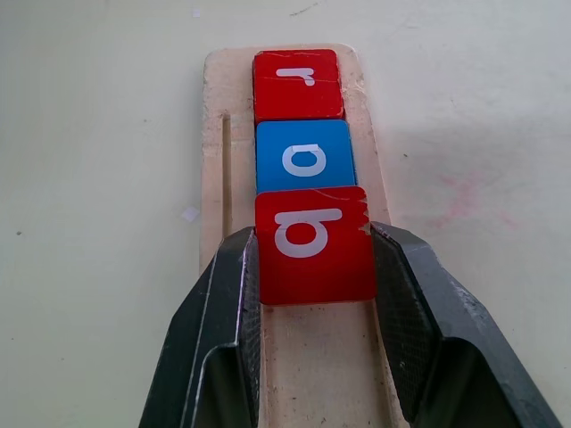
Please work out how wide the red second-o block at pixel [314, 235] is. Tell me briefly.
Close to 3.0cm.
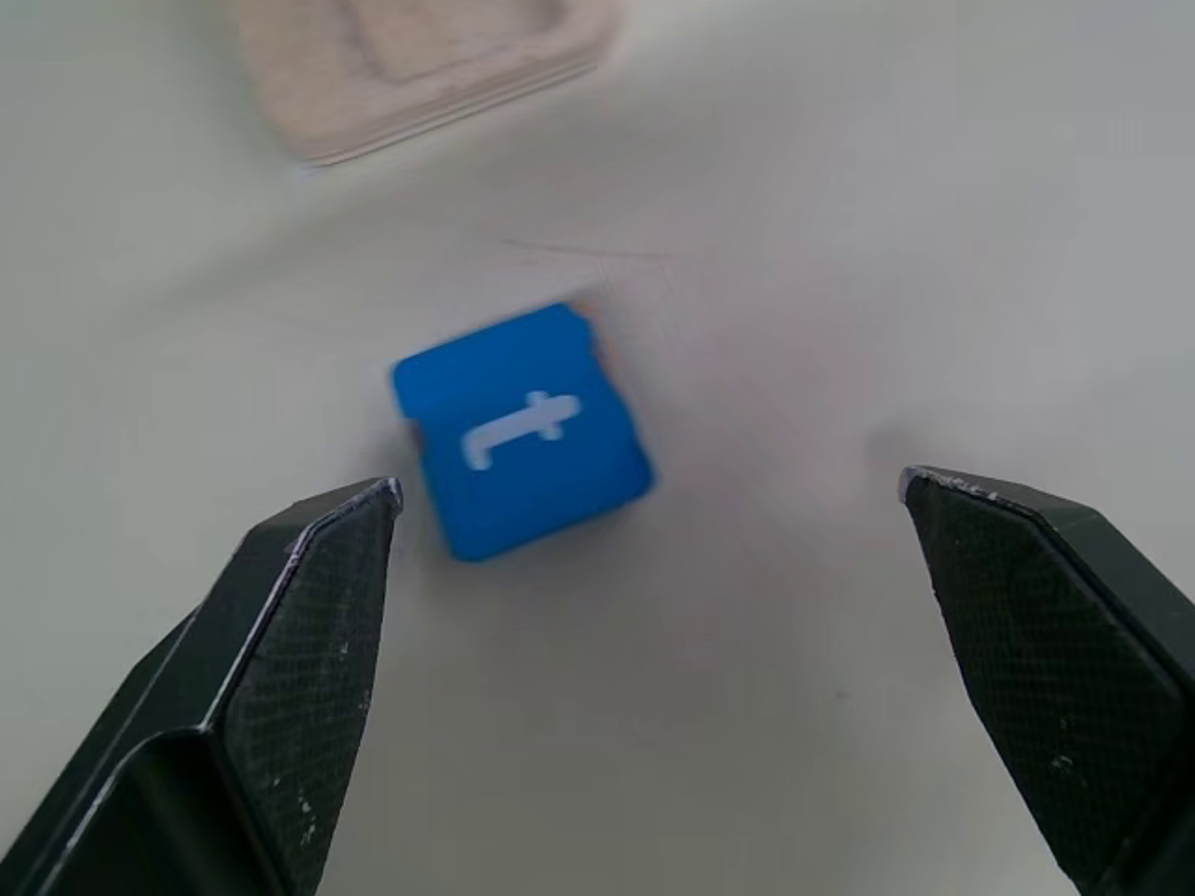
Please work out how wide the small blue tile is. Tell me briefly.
Close to 2.9cm.
